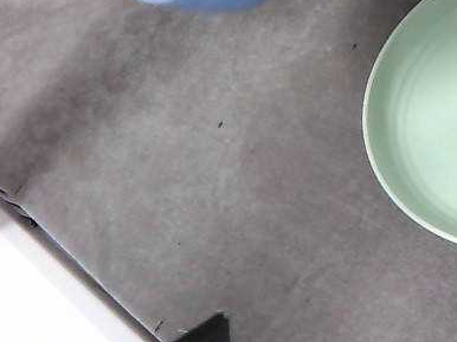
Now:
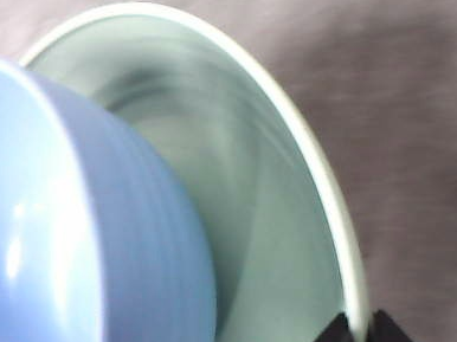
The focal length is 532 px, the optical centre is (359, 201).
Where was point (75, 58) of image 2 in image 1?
out of view
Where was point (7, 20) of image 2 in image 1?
out of view
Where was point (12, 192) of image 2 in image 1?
out of view
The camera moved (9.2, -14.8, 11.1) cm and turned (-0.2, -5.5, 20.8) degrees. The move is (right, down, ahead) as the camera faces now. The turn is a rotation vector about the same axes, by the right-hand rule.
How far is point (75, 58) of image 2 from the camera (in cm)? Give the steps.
Match in image 1: out of view, so can't triangulate
Depth ≈ 17.2 cm
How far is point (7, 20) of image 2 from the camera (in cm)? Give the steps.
Match in image 1: out of view, so can't triangulate
Depth ≈ 47.0 cm
